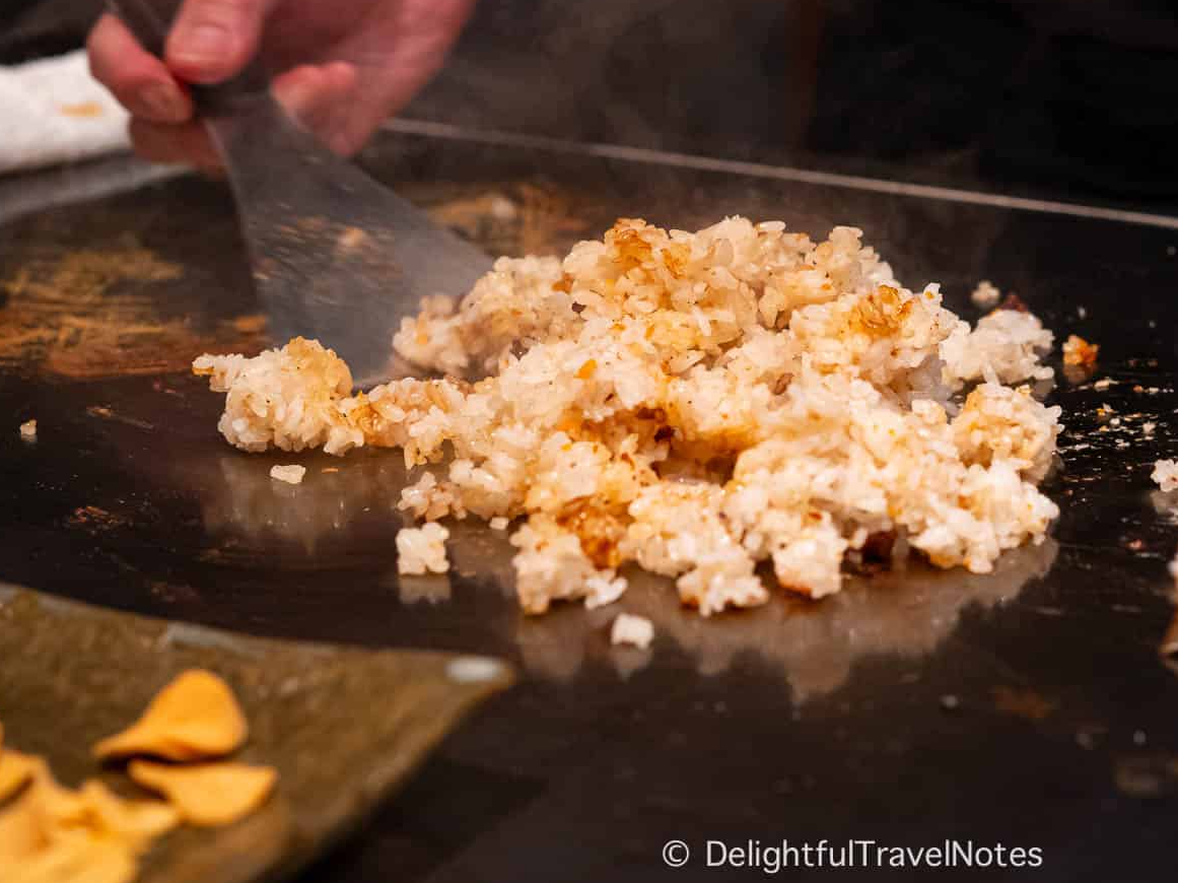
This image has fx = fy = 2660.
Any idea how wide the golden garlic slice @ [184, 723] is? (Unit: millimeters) 16 mm.
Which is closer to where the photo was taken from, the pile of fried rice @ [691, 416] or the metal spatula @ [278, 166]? The pile of fried rice.
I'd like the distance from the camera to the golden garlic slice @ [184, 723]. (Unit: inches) 19.9 in.
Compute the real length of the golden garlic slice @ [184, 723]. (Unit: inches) 1.1 in.
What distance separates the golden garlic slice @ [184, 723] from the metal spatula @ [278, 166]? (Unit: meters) 0.296 m.
